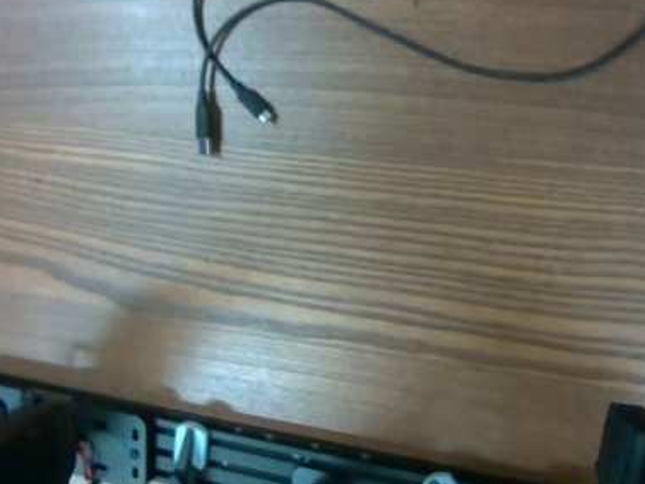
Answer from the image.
the point at (331, 250) z distance from camera: 17 inches
the point at (82, 79) depth value: 18 inches
Euclidean the point at (219, 360)–the point at (331, 250): 5 inches
depth to the point at (382, 214): 16 inches
